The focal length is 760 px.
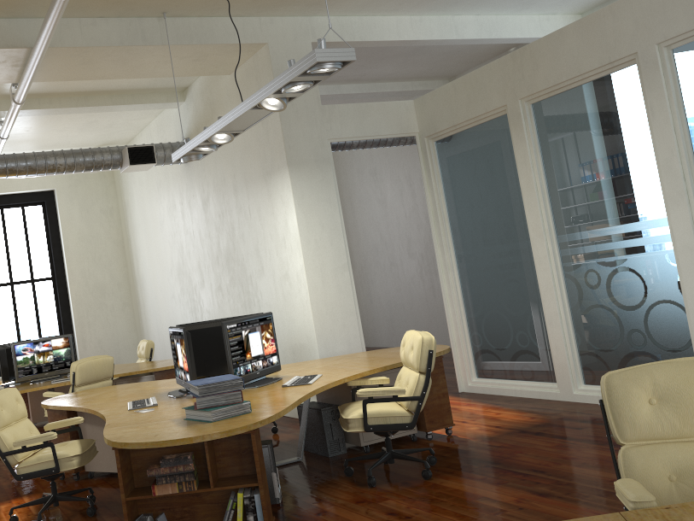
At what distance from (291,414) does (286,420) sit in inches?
6.3

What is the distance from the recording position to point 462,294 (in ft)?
29.5

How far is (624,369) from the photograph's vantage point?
3042mm

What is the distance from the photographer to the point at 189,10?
7583mm

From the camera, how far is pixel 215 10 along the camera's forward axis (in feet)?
25.4

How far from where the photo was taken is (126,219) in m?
13.7

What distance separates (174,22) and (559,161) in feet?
13.2

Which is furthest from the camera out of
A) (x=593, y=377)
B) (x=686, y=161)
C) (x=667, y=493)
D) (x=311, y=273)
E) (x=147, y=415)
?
(x=311, y=273)

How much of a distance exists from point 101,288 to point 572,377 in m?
8.96

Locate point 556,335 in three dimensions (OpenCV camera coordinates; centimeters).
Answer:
(197, 71, 782)

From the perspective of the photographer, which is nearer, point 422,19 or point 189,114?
point 422,19

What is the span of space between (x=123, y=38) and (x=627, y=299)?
530 cm

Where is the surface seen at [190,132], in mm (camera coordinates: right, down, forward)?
(-2176, -1796, 10422)

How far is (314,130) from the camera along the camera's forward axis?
839 centimetres

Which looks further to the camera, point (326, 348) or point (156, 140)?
point (156, 140)

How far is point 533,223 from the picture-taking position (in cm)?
788

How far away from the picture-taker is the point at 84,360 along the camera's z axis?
8.26 metres

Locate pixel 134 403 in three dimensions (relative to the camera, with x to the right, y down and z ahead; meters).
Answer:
(-1.67, 1.14, 5.83)

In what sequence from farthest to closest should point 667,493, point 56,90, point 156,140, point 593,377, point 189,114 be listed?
point 156,140 → point 189,114 → point 56,90 → point 593,377 → point 667,493

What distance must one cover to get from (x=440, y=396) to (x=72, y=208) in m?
9.19

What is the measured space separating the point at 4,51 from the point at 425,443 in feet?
17.3

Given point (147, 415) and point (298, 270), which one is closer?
point (147, 415)

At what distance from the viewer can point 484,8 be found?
376 inches
